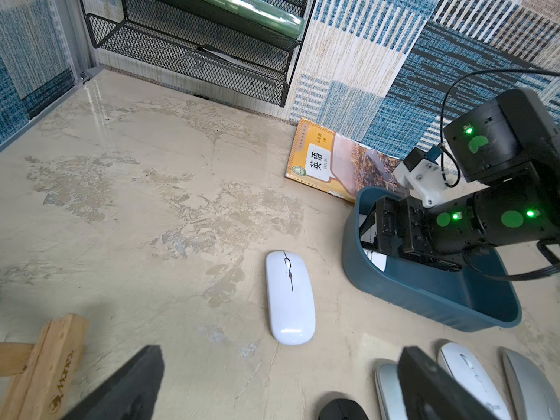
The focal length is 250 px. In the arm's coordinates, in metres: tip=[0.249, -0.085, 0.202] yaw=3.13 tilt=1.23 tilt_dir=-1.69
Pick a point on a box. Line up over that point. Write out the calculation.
Box: at (420, 298)
Going straight down, the gripper lands at: (223, 416)
Error right in the picture ≈ 0.220 m
Error up in the picture ≈ 0.113 m
Picture right, in the arm's axes = (cos(yaw), sin(yaw)) = (cos(3.13), sin(3.13)) = (-1.000, 0.012)
Picture up, in the arm's axes = (-sin(yaw), cos(yaw)) = (-0.012, -1.000)
Move = error right * picture right + error up * picture up = 0.220 * (-1.000, 0.012) + 0.113 * (-0.012, -1.000) = (-0.221, -0.110) m
Goal = tip + move = (0.249, -0.085) + (-0.221, -0.110) = (0.028, -0.195) m
Distance to move = sqrt((-0.221)^2 + (-0.110)^2) = 0.247 m
Lined up before the move (within 0.02 m)? 0.247 >= 0.02, so no
